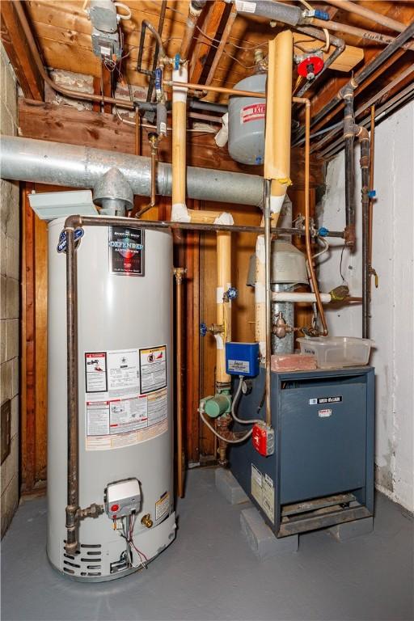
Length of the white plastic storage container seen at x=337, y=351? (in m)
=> Roughly 0.340 m
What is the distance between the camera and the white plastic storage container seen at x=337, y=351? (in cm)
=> Roughly 186.9 cm
